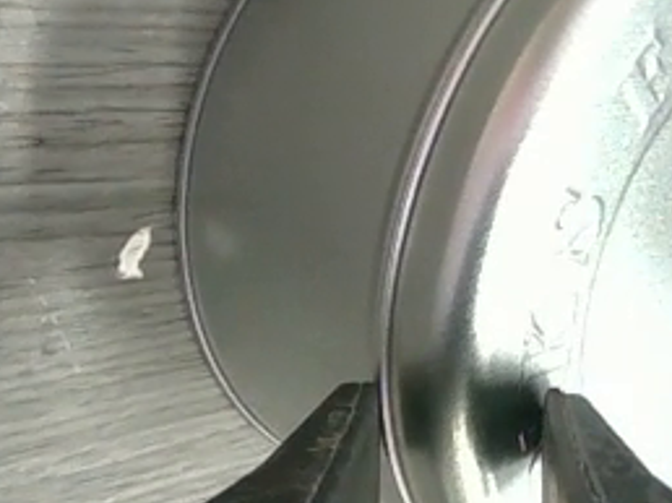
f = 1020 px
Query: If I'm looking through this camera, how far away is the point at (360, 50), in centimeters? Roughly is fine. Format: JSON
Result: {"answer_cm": 15}
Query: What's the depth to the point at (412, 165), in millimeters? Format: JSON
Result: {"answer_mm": 134}
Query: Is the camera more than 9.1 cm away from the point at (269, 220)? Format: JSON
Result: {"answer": true}
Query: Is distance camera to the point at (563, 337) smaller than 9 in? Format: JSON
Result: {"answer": true}
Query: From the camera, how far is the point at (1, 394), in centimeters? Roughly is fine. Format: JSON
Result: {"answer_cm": 17}
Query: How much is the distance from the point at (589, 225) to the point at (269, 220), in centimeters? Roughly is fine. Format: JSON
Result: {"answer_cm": 5}
